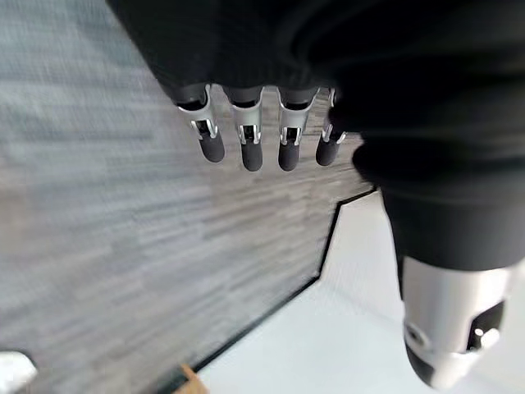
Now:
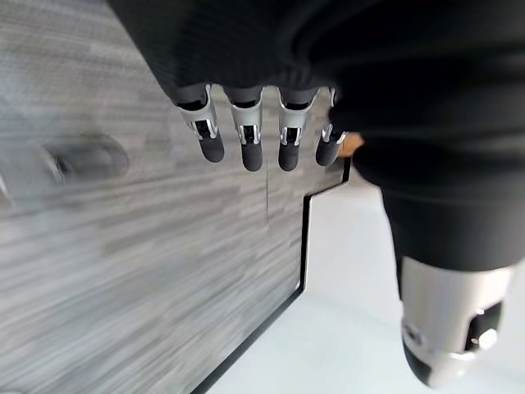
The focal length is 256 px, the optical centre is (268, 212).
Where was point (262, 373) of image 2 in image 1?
[283, 337]
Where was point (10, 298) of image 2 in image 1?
[148, 263]
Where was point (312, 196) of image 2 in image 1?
[344, 202]
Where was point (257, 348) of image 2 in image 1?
[281, 318]
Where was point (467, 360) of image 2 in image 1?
on the gripper
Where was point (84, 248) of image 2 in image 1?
[191, 235]
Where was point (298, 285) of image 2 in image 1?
[314, 276]
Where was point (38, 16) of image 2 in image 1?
hidden
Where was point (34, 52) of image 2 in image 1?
hidden
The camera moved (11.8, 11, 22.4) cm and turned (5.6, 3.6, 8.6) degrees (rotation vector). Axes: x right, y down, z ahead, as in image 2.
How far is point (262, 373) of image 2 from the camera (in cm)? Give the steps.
Same point in image 1: (283, 337)
Lens distortion: small
Without the rotation = (283, 337) rotated by (-5.6, -3.6, -8.6) degrees = (289, 366)
Shift in x = 289 - 262 = 27 px
Pixels from centre = 289 - 268 = 21 px
Depth = (focal length · move right - pixels from centre · move ahead) / shift = (256 · 11.8 - 21 · 22.4) / 27 = (3020.8 - 470.4) / 27 = 2550.4 / 27 = 94.5 cm
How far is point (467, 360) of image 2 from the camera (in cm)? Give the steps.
Same point in image 1: it moves with the camera, so can't triangulate
Depth by eye ≈ 7.5 cm
